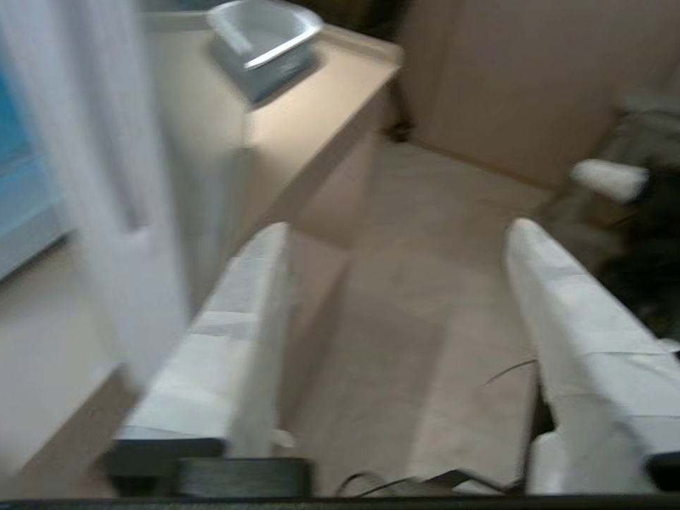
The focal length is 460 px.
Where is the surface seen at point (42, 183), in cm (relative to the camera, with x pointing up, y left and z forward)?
(6.8, 28.3, 45.5)

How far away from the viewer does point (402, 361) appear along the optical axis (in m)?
1.503

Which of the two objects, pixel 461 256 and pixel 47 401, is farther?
pixel 461 256

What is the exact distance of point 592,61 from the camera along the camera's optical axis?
179.9 cm

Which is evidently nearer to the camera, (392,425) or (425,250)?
(392,425)

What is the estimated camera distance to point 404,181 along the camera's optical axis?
2.172 meters

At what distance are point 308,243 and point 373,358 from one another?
19.37 inches

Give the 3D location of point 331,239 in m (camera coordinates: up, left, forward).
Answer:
(0.042, 0.019, 1.227)

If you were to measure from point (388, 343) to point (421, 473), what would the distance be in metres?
0.423

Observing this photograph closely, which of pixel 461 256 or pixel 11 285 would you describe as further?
pixel 461 256

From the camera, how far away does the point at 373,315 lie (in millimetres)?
1612

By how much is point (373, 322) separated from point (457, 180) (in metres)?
1.007

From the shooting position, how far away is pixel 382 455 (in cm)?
128.4

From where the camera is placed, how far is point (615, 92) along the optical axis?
71.73 inches

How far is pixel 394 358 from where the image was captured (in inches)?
59.31

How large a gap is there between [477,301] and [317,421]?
2.584ft

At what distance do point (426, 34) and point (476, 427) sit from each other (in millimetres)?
1620

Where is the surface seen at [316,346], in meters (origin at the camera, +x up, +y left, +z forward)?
(-0.233, 0.056, 1.177)

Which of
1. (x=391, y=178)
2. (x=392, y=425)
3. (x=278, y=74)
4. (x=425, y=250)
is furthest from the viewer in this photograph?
(x=391, y=178)

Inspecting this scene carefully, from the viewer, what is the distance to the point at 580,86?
73.78 inches

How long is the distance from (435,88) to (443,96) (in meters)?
0.056

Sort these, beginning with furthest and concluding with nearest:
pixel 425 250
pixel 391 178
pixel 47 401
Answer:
pixel 391 178 → pixel 425 250 → pixel 47 401

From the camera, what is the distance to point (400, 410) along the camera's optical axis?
1.387 meters
